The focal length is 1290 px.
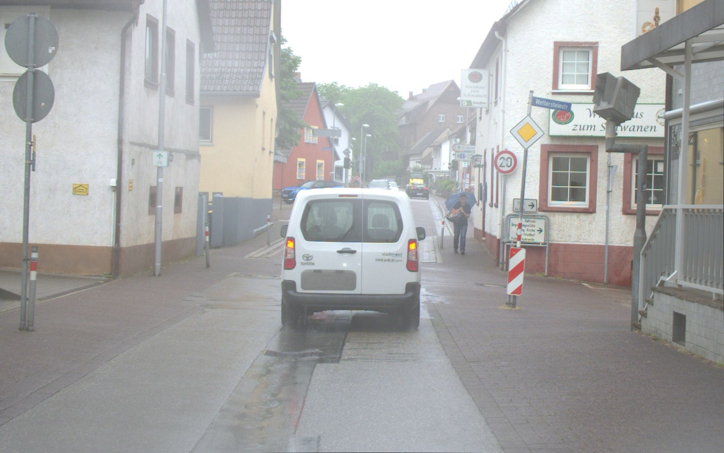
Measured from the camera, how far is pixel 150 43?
24.3 m

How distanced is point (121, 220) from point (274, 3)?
63.4 ft

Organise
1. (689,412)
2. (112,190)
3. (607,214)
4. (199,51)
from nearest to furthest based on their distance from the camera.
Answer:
1. (689,412)
2. (112,190)
3. (199,51)
4. (607,214)

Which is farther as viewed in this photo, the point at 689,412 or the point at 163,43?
the point at 163,43

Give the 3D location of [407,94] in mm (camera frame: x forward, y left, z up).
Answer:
(21070, -776, 2059)

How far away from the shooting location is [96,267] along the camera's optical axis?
23.9 m

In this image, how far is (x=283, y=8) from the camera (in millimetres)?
41683

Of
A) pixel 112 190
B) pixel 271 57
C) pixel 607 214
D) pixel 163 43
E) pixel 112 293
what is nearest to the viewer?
pixel 112 293

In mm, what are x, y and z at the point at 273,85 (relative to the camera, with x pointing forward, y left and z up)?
(41499, 2766, 4353)

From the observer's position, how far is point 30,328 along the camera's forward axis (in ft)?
47.3

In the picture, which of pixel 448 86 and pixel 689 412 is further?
pixel 448 86

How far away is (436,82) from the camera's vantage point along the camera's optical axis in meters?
21.0

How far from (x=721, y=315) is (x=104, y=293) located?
36.1 ft

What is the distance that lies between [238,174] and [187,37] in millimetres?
12172

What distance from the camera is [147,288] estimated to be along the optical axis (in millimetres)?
21925

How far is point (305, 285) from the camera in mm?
15797

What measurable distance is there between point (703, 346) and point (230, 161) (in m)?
28.0

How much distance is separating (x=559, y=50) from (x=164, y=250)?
11.2 metres

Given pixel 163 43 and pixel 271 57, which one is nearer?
pixel 163 43

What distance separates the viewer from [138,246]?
2401cm

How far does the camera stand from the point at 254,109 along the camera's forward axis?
130 feet

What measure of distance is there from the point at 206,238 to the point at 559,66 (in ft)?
31.0

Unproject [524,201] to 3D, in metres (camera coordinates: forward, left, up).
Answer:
(31.27, -3.99, 0.50)
